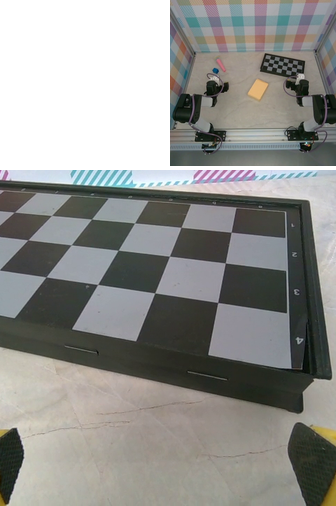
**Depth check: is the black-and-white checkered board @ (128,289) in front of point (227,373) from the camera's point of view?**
no

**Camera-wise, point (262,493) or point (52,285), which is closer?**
point (262,493)

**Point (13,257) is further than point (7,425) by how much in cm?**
about 4.1cm

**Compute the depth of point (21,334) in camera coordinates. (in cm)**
about 17.6cm

